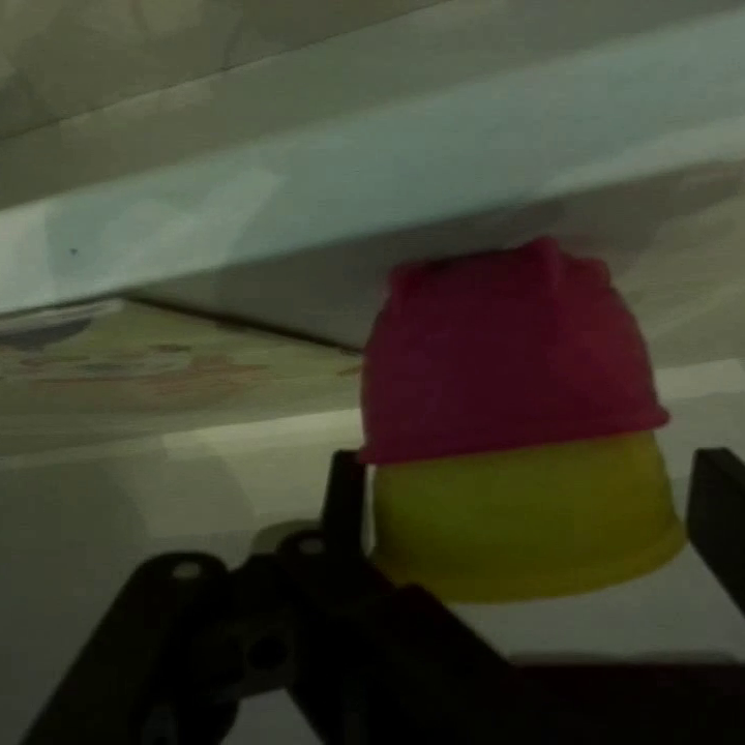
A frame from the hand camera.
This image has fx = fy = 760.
Q: how long is the pink bowl seen at <512, 356> actually, not in the image
In cm, please. Tell me briefly.
A: Around 5.3 centimetres, longest side.
Q: Set the gripper width for the pink bowl seen at <512, 356>: how wide is it, in cm? Tell me briefly.
A: 3.6 centimetres, roughly.
Q: Need depth of the pink bowl seen at <512, 356> from the camera. In cm, please. Answer in a sentence.
A: The depth is 13.1 centimetres.
Q: Where along the depth axis is the yellow bowl seen at <526, 517>, counting from the camera, in cm? Tell me briefly.
A: 13.1 centimetres from the camera.
